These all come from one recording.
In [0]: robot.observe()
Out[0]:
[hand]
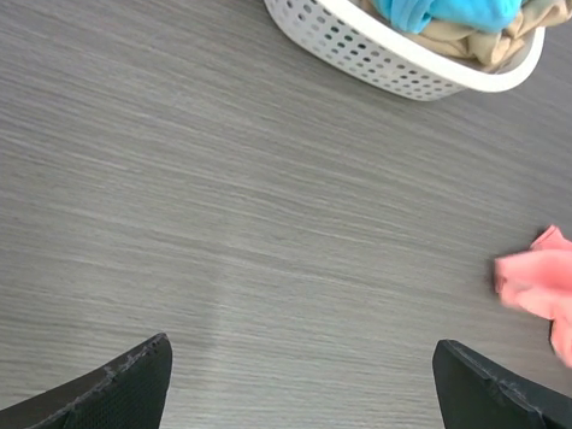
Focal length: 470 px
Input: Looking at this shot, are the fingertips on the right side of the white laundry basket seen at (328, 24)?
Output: No.
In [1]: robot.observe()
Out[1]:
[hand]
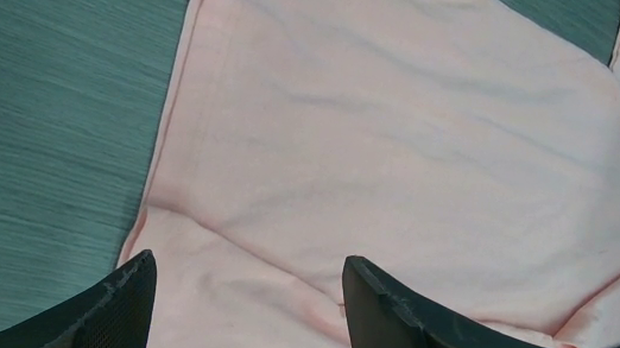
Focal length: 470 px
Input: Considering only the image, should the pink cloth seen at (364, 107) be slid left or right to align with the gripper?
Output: left
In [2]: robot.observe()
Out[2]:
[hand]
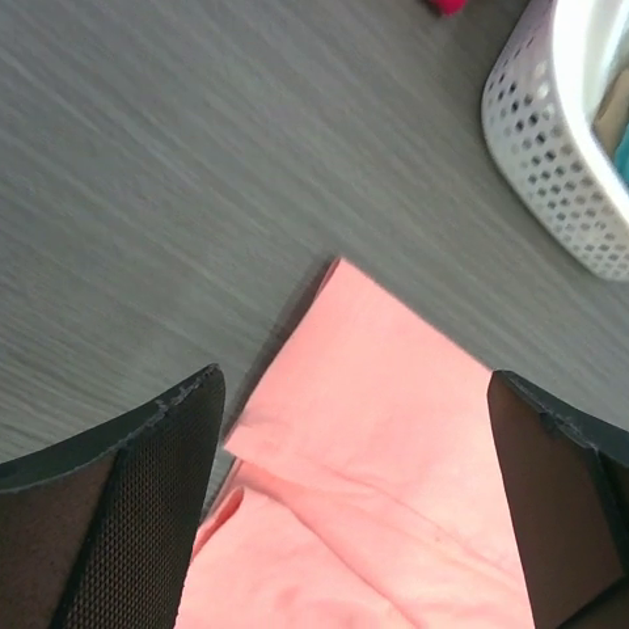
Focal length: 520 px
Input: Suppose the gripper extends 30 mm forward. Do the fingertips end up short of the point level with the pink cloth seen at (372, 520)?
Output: No.
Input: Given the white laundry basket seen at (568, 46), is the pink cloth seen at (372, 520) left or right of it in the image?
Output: left
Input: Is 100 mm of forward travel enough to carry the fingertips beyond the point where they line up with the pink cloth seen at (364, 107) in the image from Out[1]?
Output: No.
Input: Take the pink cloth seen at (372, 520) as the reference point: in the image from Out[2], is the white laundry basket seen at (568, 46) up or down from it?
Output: up
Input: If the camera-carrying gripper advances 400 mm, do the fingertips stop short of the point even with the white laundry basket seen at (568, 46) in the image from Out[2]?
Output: No.
